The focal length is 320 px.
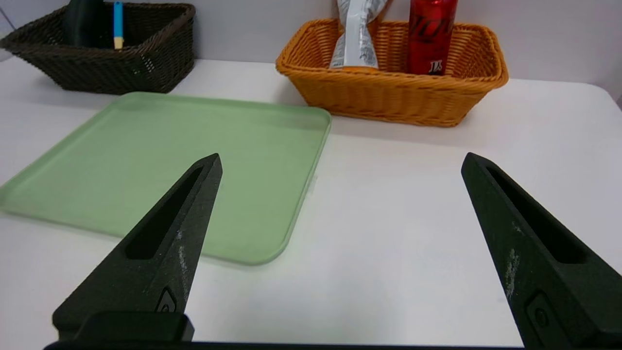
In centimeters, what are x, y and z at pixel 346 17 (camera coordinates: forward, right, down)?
(44.4, 4.6, -22.8)

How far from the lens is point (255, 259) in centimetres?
30.8

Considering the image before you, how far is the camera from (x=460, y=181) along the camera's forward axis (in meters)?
0.38

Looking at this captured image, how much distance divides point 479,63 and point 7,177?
658 millimetres

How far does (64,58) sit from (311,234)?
49.6cm

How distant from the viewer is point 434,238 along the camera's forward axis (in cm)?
31.8

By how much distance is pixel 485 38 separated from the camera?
44.8 cm

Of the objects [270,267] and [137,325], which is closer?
[137,325]

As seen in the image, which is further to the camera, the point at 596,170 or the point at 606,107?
the point at 606,107

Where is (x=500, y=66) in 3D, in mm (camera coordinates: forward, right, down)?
(375, 224, -134)

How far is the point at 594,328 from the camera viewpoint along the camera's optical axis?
0.06m

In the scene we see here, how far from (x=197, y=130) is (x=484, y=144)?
15.89 inches

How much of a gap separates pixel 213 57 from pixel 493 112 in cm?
52.5

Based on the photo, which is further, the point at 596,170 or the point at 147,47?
the point at 147,47

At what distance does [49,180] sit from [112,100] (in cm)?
20.9

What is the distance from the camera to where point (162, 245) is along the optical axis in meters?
0.08

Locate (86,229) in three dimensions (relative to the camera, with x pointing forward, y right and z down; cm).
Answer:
(34.5, -25.0, 5.6)

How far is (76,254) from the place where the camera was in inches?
12.75

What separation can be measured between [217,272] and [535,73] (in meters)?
0.56

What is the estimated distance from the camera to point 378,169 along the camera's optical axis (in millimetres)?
395

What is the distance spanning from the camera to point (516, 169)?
385 millimetres

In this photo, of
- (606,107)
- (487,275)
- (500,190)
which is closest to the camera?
(500,190)

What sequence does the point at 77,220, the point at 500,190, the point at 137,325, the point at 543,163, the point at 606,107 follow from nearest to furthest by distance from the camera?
the point at 137,325 < the point at 500,190 < the point at 77,220 < the point at 543,163 < the point at 606,107
